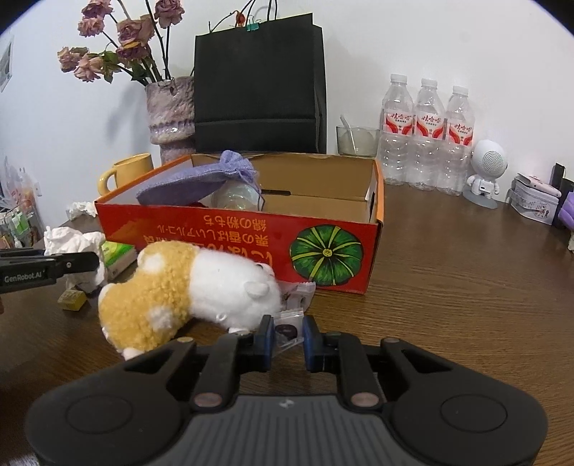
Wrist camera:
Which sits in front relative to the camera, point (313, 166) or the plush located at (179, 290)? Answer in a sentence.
Checking point (313, 166) against the plush located at (179, 290), the one with less depth is the plush located at (179, 290).
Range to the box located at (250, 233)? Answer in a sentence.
Measured from the camera, the box located at (250, 233) is 22.2 cm away.
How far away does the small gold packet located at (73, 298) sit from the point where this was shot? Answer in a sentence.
In this image, the depth of the small gold packet located at (73, 298) is roughly 21.0 cm.
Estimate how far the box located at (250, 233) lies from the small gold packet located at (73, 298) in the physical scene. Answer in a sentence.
The segment joining the small gold packet located at (73, 298) and the box located at (250, 233) has a length of 20.2 cm.
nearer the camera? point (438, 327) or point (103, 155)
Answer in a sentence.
Point (438, 327) and point (103, 155) differ in depth, and the closer of them is point (438, 327).
